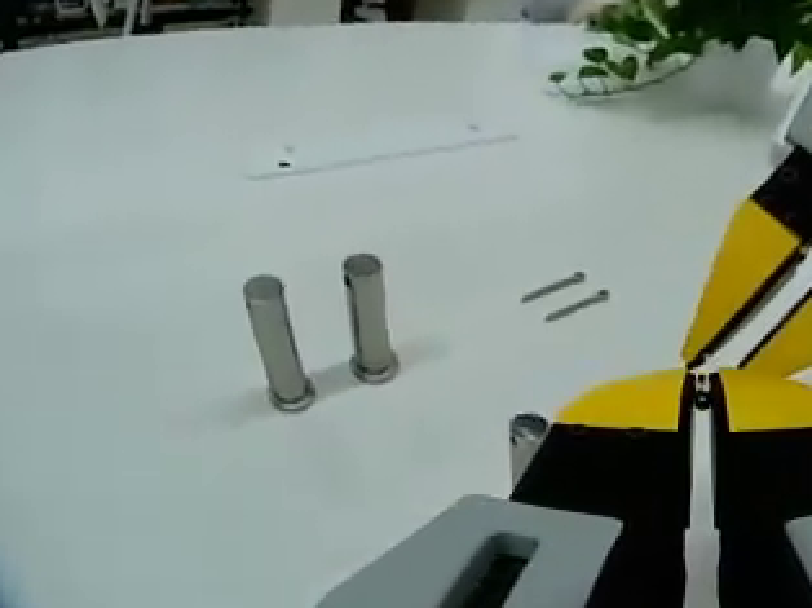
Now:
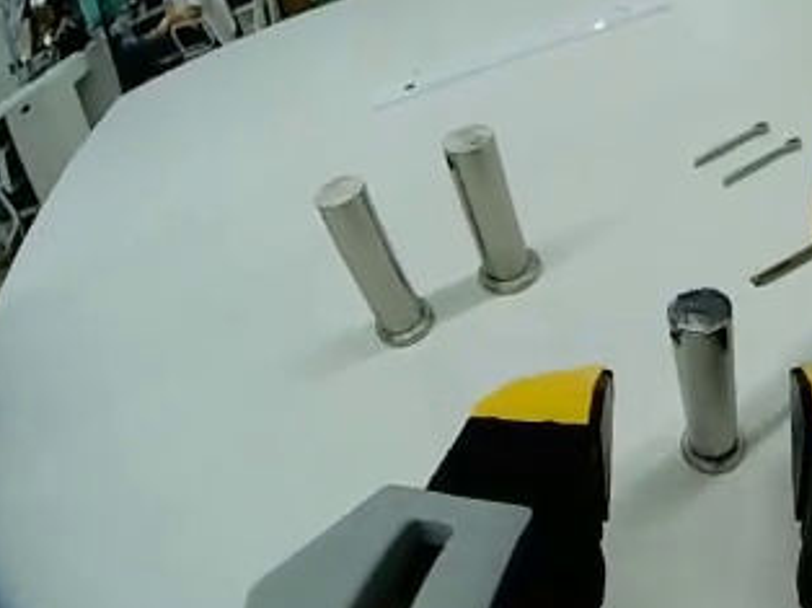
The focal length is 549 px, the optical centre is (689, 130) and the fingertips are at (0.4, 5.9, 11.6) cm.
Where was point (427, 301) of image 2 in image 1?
[310, 378]
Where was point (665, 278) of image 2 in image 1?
[501, 397]
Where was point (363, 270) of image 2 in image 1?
[267, 344]
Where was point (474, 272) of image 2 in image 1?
[347, 361]
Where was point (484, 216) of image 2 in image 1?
[366, 326]
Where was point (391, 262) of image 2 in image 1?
[291, 343]
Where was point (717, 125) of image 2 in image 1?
[543, 266]
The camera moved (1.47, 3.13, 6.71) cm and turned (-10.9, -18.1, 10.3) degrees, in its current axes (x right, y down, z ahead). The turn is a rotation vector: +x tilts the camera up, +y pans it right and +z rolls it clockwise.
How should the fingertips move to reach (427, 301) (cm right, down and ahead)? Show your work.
In image 1: (310, 378)
Lens distortion: too large to triangulate
Depth ≈ 19.6 cm
Right of the camera ≈ -10.6 cm
Down from the camera ≈ 6.9 cm
From the fingertips = (right, down, depth) - fingertips = (-10.6, 6.9, 19.6) - (0.4, 5.9, 11.6) = (-11.0, 1.0, 8.0) cm
Between the fingers? no
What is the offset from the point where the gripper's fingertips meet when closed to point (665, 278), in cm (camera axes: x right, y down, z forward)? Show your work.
In image 1: (501, 397)
Lens distortion: too large to triangulate
Depth ≈ 20.5 cm
Right of the camera = (x - centre x) * depth / focal length = (665 - 689) * 20.5 / 549 = -0.9 cm
Down from the camera = (y - centre y) * depth / focal length = (278 - 130) * 20.5 / 549 = 5.5 cm
From the fingertips = (right, down, depth) - fingertips = (-0.9, 5.5, 20.5) - (0.4, 5.9, 11.6) = (-1.3, -0.4, 8.9) cm
Between the fingers? no
